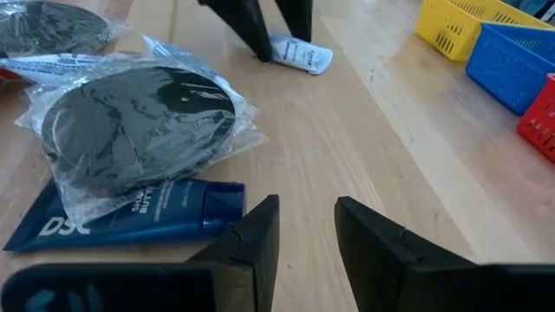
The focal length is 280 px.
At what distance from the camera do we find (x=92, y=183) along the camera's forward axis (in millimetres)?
126

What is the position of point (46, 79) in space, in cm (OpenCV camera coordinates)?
(-14.7, -5.0, 17.8)

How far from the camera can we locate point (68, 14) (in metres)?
0.239

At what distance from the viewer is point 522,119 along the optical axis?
27.6cm

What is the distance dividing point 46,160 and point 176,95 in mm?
80

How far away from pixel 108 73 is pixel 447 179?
243mm

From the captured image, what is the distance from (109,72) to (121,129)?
1.94 inches

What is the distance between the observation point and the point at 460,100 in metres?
0.305

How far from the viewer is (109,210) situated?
12.5 cm

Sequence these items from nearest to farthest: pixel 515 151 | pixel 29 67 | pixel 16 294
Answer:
pixel 16 294 → pixel 29 67 → pixel 515 151

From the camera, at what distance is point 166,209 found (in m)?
0.126

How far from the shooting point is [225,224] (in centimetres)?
12.5

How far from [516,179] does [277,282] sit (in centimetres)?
22.2

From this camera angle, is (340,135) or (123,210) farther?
(340,135)

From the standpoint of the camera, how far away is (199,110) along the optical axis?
0.534 feet

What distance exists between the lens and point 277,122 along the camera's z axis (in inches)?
8.59

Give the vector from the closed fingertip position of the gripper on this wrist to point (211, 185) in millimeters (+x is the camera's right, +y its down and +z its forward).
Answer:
(-43, -6, 27)

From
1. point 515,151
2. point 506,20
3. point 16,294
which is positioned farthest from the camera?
point 506,20

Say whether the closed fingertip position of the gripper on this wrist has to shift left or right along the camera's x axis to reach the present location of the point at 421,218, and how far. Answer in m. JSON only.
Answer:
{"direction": "right", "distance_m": 0.082}

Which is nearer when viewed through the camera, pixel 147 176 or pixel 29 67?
pixel 147 176

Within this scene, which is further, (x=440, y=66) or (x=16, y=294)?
(x=440, y=66)

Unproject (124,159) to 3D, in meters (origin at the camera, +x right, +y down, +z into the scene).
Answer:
(-0.073, 0.001, 0.133)

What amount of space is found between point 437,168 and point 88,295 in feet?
0.774

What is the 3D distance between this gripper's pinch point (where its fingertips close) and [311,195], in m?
0.069

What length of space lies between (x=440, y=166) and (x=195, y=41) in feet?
0.813

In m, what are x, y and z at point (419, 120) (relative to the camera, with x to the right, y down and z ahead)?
(0.130, -0.036, 0.262)

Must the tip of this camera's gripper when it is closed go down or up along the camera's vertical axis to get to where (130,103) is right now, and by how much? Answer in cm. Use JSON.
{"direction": "up", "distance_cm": 4.8}
